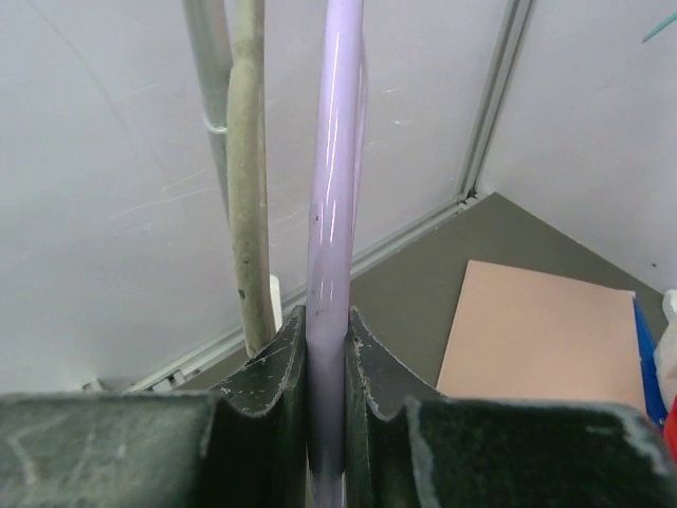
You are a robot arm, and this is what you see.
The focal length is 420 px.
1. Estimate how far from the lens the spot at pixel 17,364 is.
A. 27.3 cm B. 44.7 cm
B
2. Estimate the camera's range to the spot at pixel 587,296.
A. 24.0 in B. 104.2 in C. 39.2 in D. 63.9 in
A
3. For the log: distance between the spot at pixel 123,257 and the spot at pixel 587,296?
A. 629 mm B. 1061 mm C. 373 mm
A
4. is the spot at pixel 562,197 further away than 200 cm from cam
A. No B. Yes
A
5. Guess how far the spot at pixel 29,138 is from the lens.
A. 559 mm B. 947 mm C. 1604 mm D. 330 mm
D
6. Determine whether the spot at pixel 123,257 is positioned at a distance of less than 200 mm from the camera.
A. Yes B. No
B
